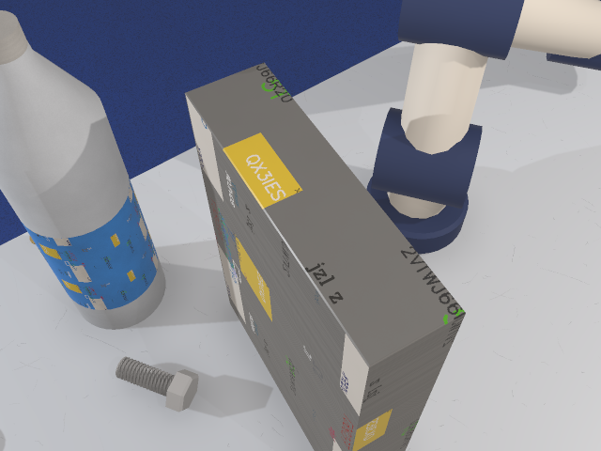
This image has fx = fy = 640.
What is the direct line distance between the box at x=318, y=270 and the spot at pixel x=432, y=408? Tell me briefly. ~29.4 cm
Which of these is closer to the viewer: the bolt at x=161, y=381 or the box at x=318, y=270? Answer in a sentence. It's the box.
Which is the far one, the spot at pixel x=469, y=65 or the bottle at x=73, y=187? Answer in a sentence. The spot at pixel x=469, y=65 lies farther out.
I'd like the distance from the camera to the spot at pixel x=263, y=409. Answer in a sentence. It's 55.5 cm away.
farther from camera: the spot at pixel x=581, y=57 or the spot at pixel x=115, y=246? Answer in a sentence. The spot at pixel x=581, y=57 is further away.
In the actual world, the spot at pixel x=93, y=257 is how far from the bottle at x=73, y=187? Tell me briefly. Around 8.4 cm, point to point.
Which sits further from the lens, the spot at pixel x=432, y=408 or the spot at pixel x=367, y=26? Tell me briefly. Farther: the spot at pixel x=367, y=26
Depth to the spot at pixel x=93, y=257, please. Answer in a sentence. I'd estimate 50.0 cm.
